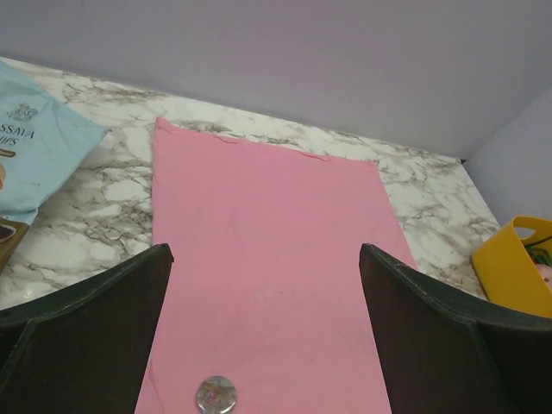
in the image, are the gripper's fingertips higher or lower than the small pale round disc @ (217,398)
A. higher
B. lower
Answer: A.
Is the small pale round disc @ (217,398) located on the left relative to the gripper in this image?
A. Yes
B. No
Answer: A.
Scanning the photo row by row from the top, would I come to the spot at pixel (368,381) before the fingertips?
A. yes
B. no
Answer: B.
